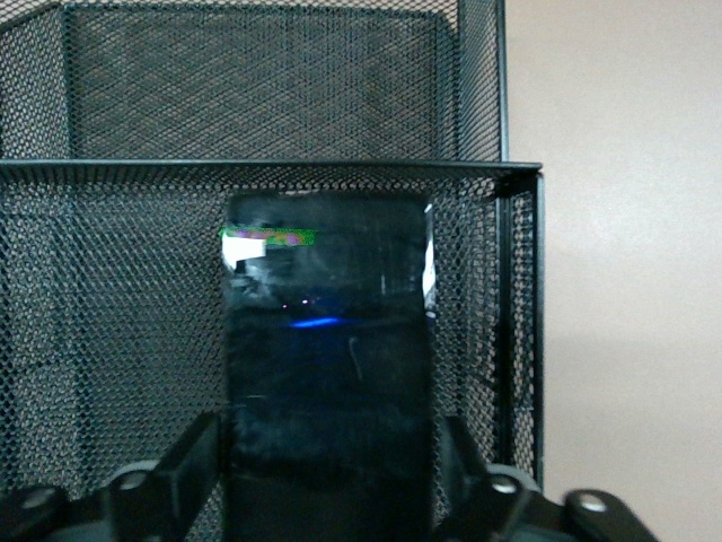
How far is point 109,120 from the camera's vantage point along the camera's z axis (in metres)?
0.278

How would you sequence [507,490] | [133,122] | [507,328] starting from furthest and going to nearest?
[133,122] > [507,328] > [507,490]

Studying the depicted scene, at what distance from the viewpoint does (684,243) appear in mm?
306

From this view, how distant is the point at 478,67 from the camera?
0.197 m

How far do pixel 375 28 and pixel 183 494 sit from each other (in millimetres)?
285

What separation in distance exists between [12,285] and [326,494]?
0.681ft

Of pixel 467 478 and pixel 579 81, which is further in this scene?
pixel 579 81

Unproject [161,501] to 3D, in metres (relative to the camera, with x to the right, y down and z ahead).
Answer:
(-0.049, 0.056, 0.106)

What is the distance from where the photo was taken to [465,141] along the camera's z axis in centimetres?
22.5

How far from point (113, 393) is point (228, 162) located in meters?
0.217

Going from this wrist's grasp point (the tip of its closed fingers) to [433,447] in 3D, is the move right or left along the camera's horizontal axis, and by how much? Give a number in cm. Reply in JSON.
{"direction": "right", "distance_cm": 3.5}

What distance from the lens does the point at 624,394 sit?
0.306m

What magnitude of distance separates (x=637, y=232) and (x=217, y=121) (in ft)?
0.972

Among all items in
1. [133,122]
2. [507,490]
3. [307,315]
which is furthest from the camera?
[133,122]

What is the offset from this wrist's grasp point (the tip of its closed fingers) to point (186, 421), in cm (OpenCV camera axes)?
(-10.4, 3.7, 11.7)

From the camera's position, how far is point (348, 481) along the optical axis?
0.469ft

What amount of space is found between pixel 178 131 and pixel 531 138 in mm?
235

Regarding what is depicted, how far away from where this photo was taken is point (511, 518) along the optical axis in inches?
3.81

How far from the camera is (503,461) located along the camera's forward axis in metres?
0.170

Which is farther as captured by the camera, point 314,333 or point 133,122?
point 133,122

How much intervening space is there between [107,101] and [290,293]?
0.745 feet

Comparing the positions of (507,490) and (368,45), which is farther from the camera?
(368,45)

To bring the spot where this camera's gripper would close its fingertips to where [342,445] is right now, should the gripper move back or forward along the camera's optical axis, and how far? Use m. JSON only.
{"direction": "back", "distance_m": 0.020}

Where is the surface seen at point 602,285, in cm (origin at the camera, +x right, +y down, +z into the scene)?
(16.7, 0.9, 30.3)

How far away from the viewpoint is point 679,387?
308 mm

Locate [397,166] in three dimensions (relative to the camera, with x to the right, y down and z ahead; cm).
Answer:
(1.1, -3.5, 14.5)

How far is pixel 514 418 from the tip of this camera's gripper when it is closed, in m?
0.068
